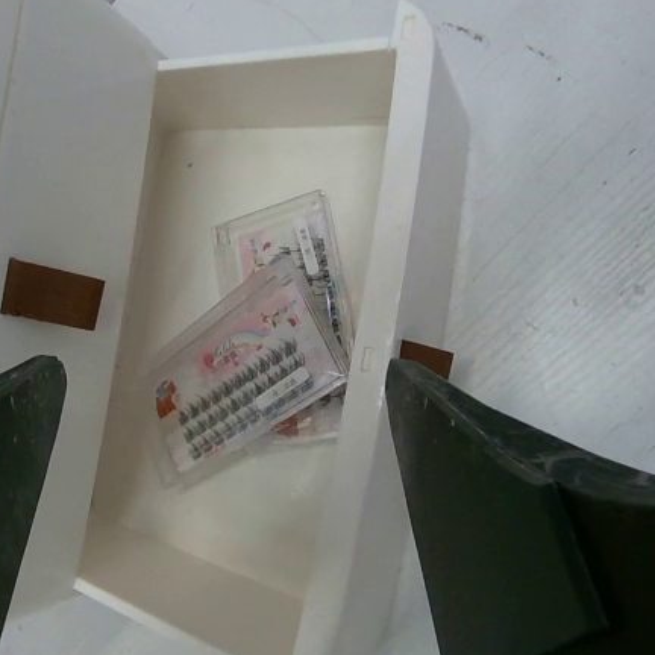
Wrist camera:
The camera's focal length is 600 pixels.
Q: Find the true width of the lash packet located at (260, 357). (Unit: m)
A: My estimate is 0.07 m.
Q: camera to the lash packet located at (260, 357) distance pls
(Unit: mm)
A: Estimated at 308 mm.
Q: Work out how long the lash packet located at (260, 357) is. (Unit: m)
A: It comes to about 0.11 m.
